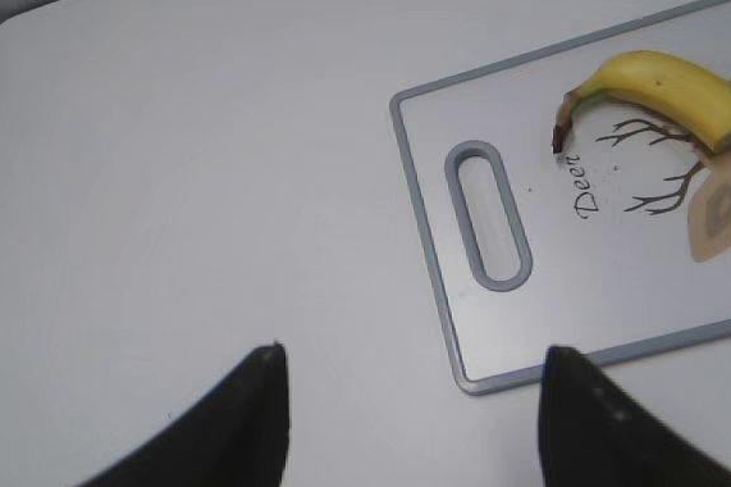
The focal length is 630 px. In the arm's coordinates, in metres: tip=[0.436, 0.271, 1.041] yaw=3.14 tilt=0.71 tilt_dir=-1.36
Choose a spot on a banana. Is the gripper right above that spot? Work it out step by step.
Banana: at (650, 78)
Going straight down, the gripper lands at: (486, 427)
Gap right in the picture ≈ 0.113 m
Gap up in the picture ≈ 0.210 m
Picture right, in the arm's axes = (cos(yaw), sin(yaw)) = (cos(3.14), sin(3.14)) = (-1.000, 0.002)
Picture up, in the arm's axes = (-sin(yaw), cos(yaw)) = (-0.002, -1.000)
Move = gap right * picture right + gap up * picture up = 0.113 * (-1.000, 0.002) + 0.210 * (-0.002, -1.000) = (-0.113, -0.210) m
Goal = tip + move = (0.436, 0.271) + (-0.113, -0.210) = (0.323, 0.061) m
Distance to move = sqrt((-0.113)^2 + (-0.210)^2) = 0.238 m
Lined up (within 0.02 m)? 0.238 >= 0.02, so no
